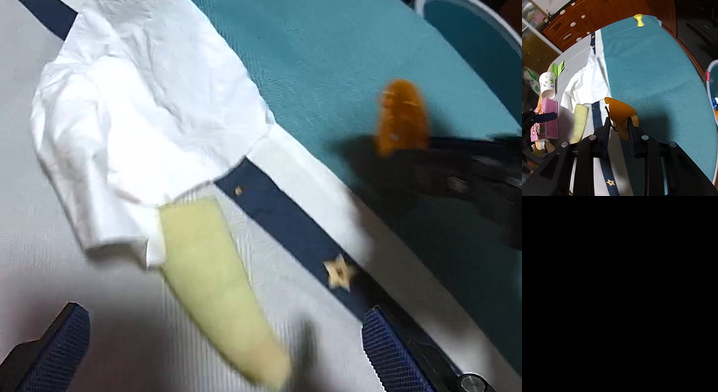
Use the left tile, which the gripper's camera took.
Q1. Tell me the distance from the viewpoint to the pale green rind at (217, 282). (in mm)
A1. Somewhere near 148 mm.

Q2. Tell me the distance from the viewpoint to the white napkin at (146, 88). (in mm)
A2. Somewhere near 174 mm.

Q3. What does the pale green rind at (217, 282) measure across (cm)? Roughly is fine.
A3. Best guess: 3 cm.

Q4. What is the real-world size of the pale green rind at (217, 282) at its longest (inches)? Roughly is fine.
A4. Somewhere around 3 in.

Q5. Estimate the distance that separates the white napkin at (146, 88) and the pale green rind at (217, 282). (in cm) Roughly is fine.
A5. I get 10 cm.

